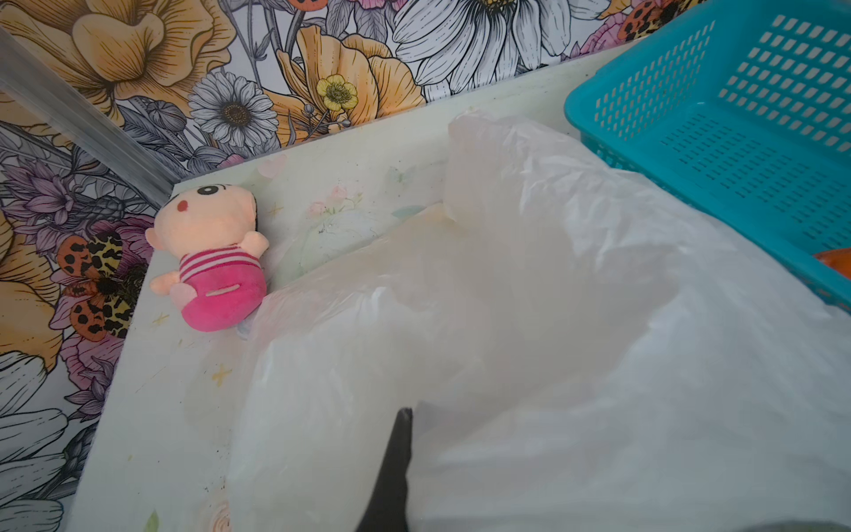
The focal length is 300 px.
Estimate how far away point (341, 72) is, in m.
0.454
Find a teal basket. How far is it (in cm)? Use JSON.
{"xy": [719, 107], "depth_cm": 37.2}
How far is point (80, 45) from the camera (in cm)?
37.3
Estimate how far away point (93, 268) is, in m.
0.412
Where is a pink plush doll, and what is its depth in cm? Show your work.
Position in the image: (205, 224)
Endpoints: (201, 186), (216, 330)
Apparent size = sqrt((216 - 201)**2 + (330 - 186)**2) = 145 px
Physical size ~ 16.1 cm
Distance from the camera = focal length * physical size / apparent size = 300 * 16.1 / 145 = 33.3 cm
